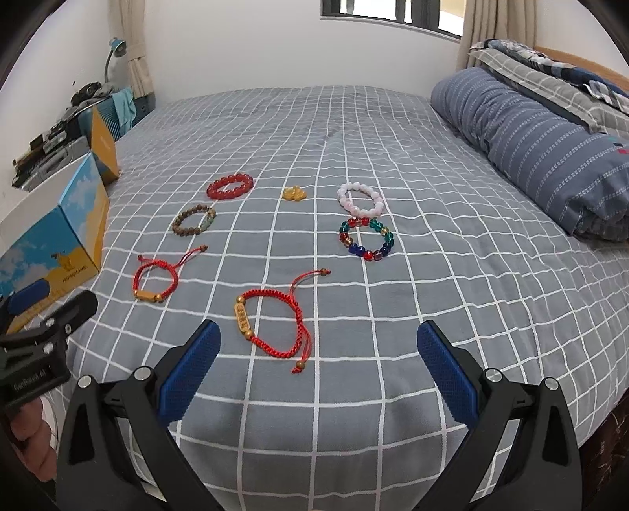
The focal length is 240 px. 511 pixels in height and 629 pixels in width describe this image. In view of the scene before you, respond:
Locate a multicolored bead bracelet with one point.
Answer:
(366, 239)

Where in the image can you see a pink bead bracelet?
(361, 199)

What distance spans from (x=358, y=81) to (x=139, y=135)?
1.043 metres

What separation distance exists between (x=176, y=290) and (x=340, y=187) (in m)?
0.254

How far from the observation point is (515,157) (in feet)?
1.243

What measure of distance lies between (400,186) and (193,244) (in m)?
0.316

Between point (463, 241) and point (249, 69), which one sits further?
point (249, 69)

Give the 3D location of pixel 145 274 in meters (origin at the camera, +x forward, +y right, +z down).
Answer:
(0.231, -0.207, 0.021)

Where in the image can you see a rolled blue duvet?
[543, 149]

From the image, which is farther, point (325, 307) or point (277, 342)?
point (325, 307)

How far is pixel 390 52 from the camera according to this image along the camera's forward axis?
0.804m

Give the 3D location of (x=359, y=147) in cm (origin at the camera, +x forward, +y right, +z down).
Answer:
(52.0, 9.0, -25.4)

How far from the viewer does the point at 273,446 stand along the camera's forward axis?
0.122 meters

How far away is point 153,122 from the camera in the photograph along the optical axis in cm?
82.4

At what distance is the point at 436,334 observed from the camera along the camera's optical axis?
0.309 ft

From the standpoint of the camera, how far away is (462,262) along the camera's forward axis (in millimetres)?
247

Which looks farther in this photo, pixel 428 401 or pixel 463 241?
pixel 463 241

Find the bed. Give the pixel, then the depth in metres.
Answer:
(433,275), 0.235 metres

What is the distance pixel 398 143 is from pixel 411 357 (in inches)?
21.68

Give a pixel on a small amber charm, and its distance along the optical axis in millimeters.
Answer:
(294, 193), 331 millimeters

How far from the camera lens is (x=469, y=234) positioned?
28.5cm

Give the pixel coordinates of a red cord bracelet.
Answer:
(275,322)

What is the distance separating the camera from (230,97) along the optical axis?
2.905ft
